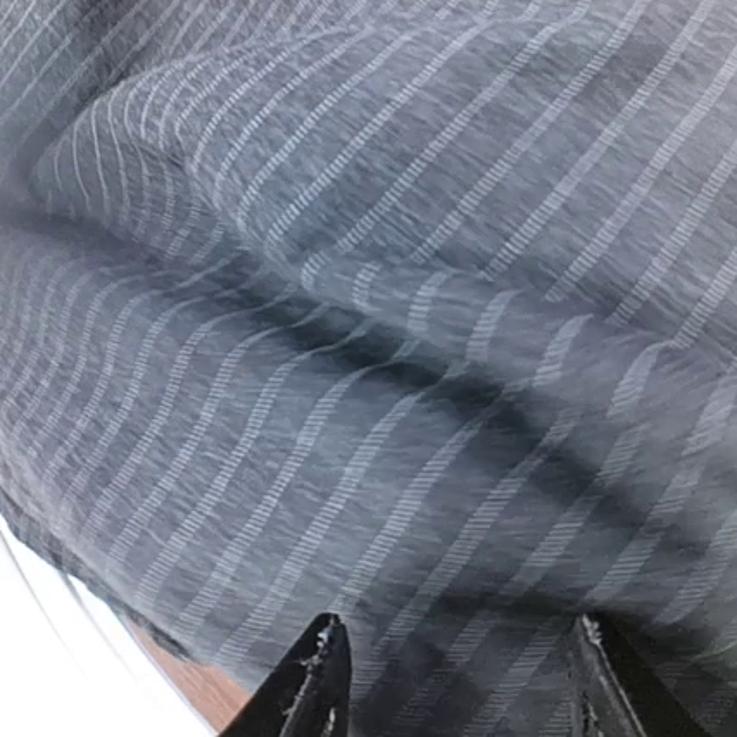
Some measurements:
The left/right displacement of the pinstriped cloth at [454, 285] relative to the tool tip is 1 millimetre left.
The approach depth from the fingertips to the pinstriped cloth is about 49 millimetres.
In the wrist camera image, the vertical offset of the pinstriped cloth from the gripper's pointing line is 48 millimetres up.
